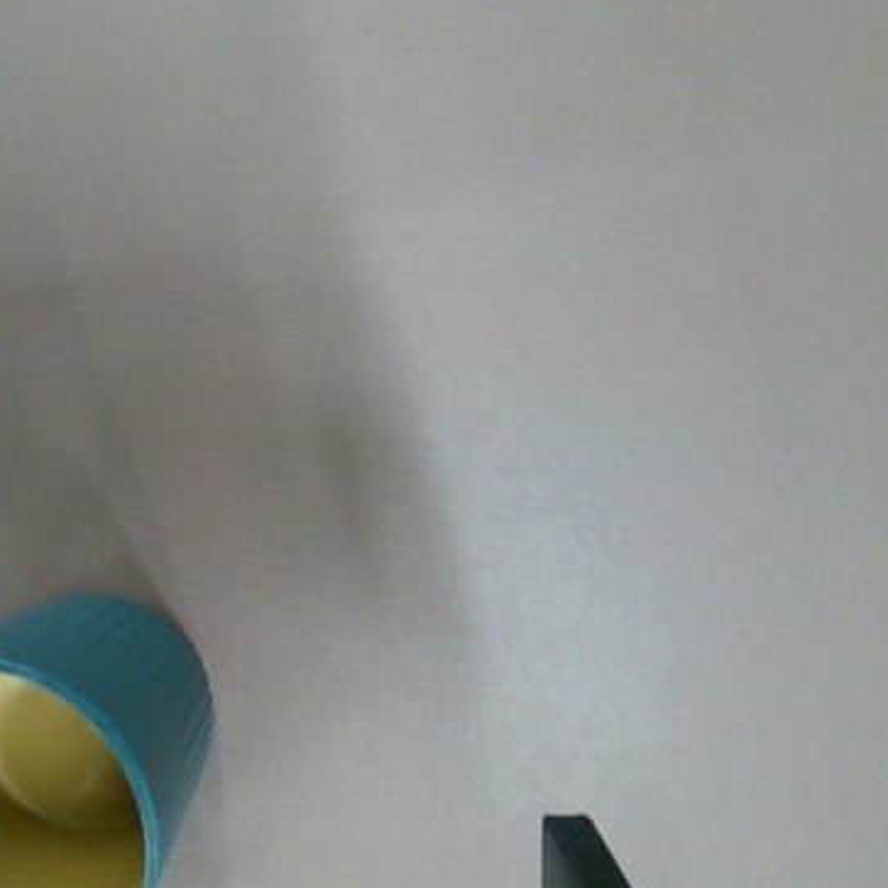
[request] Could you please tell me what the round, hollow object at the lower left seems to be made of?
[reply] It seems to be made of paper or thin card, though plastic is possible.
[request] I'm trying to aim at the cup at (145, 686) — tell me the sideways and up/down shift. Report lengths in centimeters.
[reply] 3.3 cm left and 0.4 cm up.
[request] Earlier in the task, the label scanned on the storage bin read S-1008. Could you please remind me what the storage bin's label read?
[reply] It read S-1008.
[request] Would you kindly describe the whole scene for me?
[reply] A plain, light grey surface fills most of the view, with soft shadows towards the left. A cup-like object, blue outside and yellowish inside, is cut off at the lower left corner. A small dark tip, probably part of the gripper, pokes in at the bottom edge.
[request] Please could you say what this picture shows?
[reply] The picture shows a mostly bare grey surface with part of a cup-like object in one corner and a dark tip at the bottom edge.
